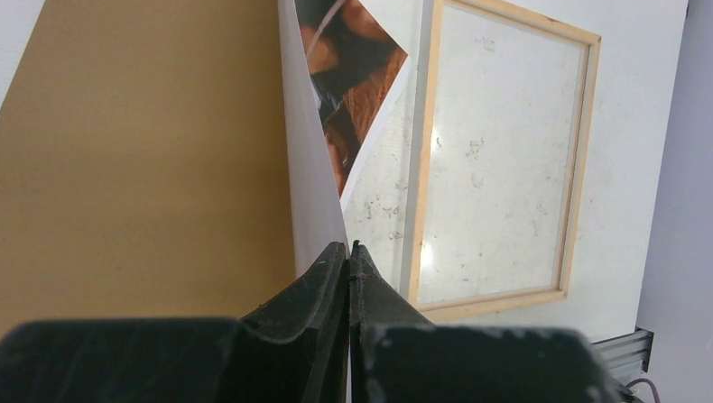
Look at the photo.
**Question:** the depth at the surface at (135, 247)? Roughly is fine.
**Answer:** That's 15 in.

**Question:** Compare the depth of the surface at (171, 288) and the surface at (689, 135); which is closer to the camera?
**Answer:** It's the surface at (171, 288).

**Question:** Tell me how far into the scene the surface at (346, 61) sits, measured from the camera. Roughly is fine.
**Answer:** Close to 18 in.

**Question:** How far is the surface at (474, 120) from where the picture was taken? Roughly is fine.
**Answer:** It's 21 in away.

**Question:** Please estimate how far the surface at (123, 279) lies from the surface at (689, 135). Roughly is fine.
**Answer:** The distance is about 40 in.

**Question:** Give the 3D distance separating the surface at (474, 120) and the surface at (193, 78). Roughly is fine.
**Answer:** Roughly 14 in.

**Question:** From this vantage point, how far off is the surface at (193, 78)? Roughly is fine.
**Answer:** The surface at (193, 78) sits about 15 in away.

